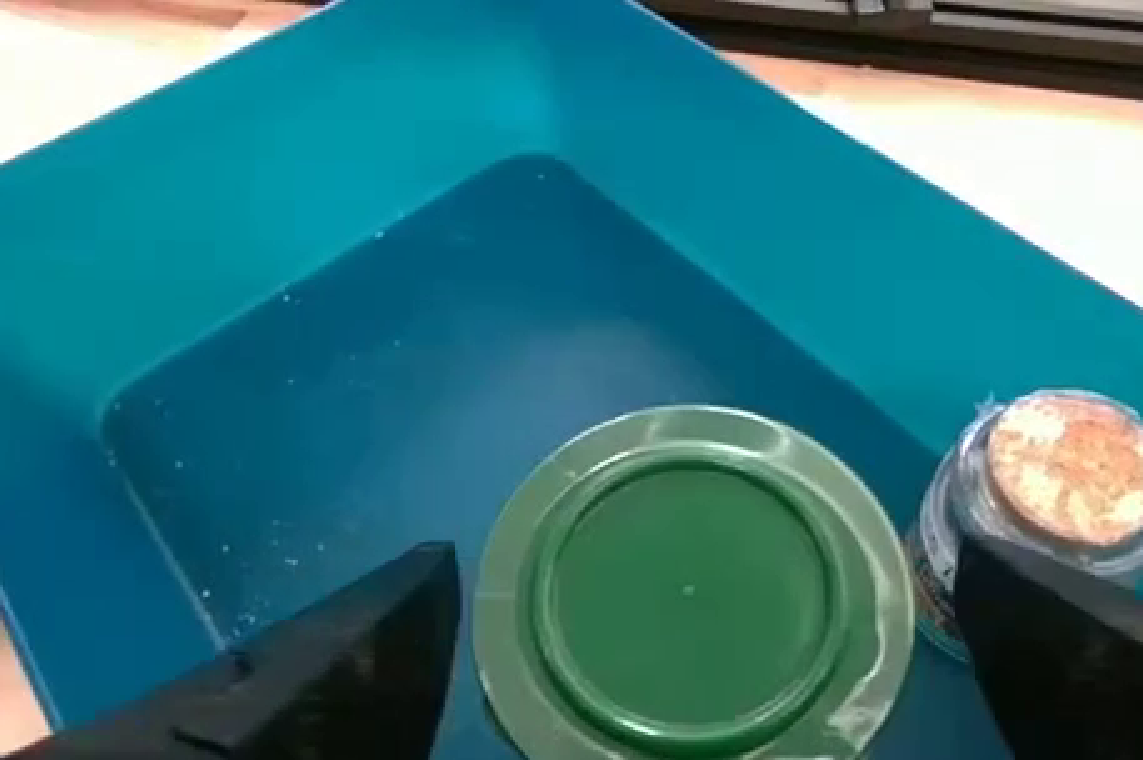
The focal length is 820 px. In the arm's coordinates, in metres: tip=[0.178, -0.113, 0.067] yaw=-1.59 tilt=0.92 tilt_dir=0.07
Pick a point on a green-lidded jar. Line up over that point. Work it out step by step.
Green-lidded jar: at (689, 613)
Where the gripper would land: (730, 586)
Error right in the picture ≈ -0.005 m
Error up in the picture ≈ -0.011 m
Picture right, in the arm's axes = (cos(yaw), sin(yaw)) = (cos(-1.59), sin(-1.59)) = (-0.019, -1.000)
Picture up, in the arm's axes = (-sin(yaw), cos(yaw)) = (1.000, -0.019)
Move = error right × picture right + error up × picture up = -0.005 × (-0.019, -1.000) + (-0.011) × (1.000, -0.019) = (-0.011, 0.005) m
Goal = tip + move = (0.178, -0.113) + (-0.011, 0.005) = (0.167, -0.108) m
Length of the move = √((-0.011)² + 0.005²) = 0.012 m
Lined up before the move (within 0.02 m)? 0.012 < 0.02, so yes
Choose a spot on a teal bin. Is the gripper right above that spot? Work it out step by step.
Teal bin: at (81, 226)
Where the gripper would land: (730, 586)
Error right in the picture ≈ -0.164 m
Error up in the picture ≈ 0.118 m
Picture right, in the arm's axes = (cos(yaw), sin(yaw)) = (cos(-1.59), sin(-1.59)) = (-0.019, -1.000)
Picture up, in the arm's axes = (-sin(yaw), cos(yaw)) = (1.000, -0.019)
Move = error right × picture right + error up × picture up = -0.164 × (-0.019, -1.000) + 0.118 × (1.000, -0.019) = (0.121, 0.162) m
Goal = tip + move = (0.178, -0.113) + (0.121, 0.162) = (0.299, 0.049) m
Length of the move = √(0.121² + 0.162²) = 0.202 m
Lined up (within 0.02 m)? 0.202 ≥ 0.02, so no
